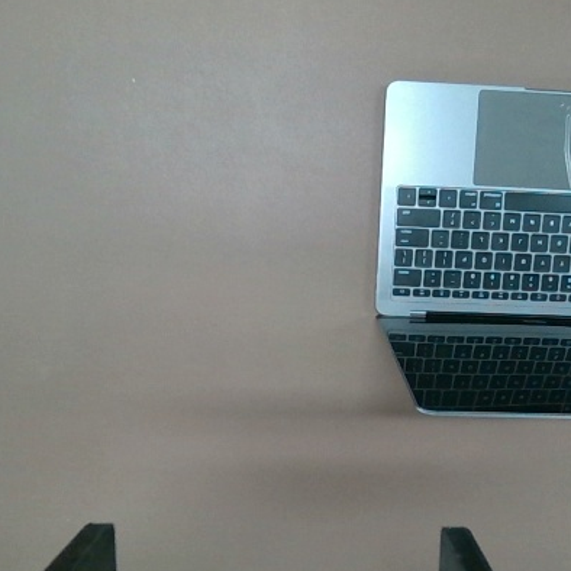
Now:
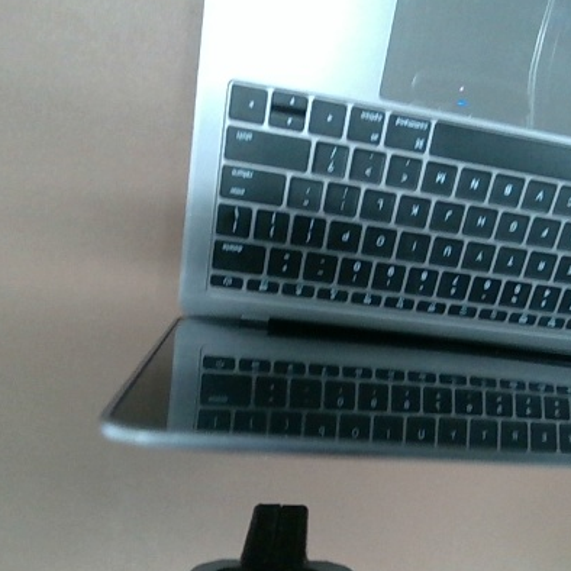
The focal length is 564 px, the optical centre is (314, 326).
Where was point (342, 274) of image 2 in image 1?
[465, 281]
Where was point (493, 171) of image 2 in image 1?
[541, 214]
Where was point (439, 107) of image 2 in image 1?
[506, 185]
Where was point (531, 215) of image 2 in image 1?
[568, 235]
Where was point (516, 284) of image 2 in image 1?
[568, 277]
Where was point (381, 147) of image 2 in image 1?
[478, 209]
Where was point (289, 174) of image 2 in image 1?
[430, 229]
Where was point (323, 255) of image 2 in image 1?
[453, 271]
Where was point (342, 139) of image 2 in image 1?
[457, 208]
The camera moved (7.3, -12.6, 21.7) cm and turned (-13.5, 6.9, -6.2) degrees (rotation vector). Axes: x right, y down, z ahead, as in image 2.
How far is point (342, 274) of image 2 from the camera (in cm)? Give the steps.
Match in image 1: (465, 281)
Lens distortion: small
Without the rotation = (465, 281) rotated by (13.5, -6.9, 6.2) degrees = (410, 159)
Disparity in y = 159 - 274 = -115 px
Pixels from centre = 159 - 326 = -167 px
Depth = (focal length * move down - pixels from centre * move ahead) / disparity = (564 * (-12.6) - (-167) * 21.7) / (-115) = (-7106.4 - (-3623.9)) / (-115) = -3482.5 / (-115) = 30.3 cm
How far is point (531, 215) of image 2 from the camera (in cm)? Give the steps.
Match in image 1: (568, 235)
Lens distortion: small
Without the rotation = (568, 235) rotated by (13.5, -6.9, 6.2) degrees = (518, 124)
Disparity in y = 124 - 215 = -91 px
Pixels from centre = 124 - 326 = -202 px
Depth = (focal length * move down - pixels from centre * move ahead) / disparity = (564 * (-12.6) - (-202) * 21.7) / (-91) = (-7106.4 - (-4383.4)) / (-91) = -2723 / (-91) = 29.9 cm
